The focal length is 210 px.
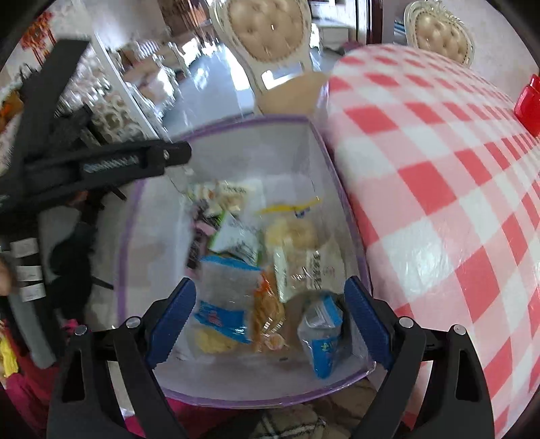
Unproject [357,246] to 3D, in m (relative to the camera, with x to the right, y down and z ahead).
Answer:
(0.080, 0.021, 0.178)

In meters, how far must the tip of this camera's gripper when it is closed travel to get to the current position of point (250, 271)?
0.109

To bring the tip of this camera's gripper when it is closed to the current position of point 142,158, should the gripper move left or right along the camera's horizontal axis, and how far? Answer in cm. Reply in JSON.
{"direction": "left", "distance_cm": 6.4}

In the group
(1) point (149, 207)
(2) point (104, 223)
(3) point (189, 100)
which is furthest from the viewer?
(3) point (189, 100)

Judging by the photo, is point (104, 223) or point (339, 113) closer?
point (339, 113)

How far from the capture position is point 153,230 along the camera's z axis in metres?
0.277

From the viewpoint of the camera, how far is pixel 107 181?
0.075m

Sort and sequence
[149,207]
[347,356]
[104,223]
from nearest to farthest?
[347,356] → [149,207] → [104,223]

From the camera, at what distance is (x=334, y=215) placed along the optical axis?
0.238 m

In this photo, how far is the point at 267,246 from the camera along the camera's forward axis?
27.7 cm

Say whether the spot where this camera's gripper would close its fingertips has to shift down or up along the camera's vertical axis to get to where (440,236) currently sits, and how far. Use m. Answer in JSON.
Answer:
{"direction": "up", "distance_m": 0.025}

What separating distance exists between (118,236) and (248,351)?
1.520 metres

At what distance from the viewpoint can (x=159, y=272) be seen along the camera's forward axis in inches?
10.76

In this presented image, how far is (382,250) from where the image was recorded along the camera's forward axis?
0.497ft

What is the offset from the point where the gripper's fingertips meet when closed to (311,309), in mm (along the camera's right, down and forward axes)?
(42, 55, 78)

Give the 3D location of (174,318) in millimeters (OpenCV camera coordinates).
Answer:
(-45, 45, 82)

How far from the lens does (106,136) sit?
4.440ft

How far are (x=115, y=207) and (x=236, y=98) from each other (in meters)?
1.574

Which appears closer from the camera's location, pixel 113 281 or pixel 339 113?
pixel 339 113

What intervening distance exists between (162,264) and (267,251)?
0.545ft

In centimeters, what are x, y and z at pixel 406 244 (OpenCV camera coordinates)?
(11.4, 1.8, 14.7)

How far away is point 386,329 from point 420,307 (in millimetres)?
92

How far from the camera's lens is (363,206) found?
0.575 feet

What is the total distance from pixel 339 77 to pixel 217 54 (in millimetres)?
4272

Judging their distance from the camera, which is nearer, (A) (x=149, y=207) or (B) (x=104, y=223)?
(A) (x=149, y=207)

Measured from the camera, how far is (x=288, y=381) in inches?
6.60
